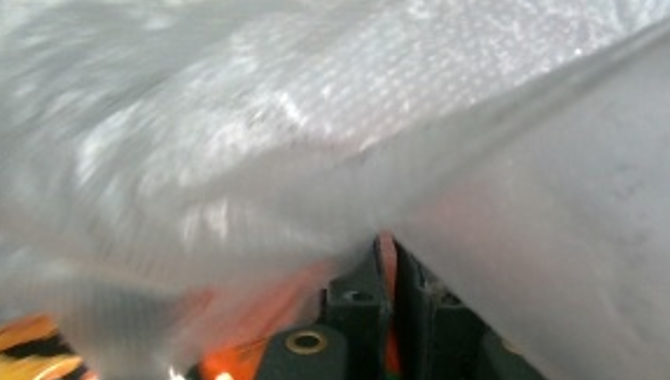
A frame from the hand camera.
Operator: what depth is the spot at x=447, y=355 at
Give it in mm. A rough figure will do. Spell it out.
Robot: Seventy-three millimetres.
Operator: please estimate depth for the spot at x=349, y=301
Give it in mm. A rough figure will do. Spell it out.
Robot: Seventy-five millimetres.
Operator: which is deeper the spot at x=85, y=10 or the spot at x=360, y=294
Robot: The spot at x=85, y=10.
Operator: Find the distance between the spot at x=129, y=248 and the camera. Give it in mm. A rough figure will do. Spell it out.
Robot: One hundred thirty-six millimetres.
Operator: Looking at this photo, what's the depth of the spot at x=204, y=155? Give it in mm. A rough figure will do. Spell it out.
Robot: One hundred fifty-five millimetres.
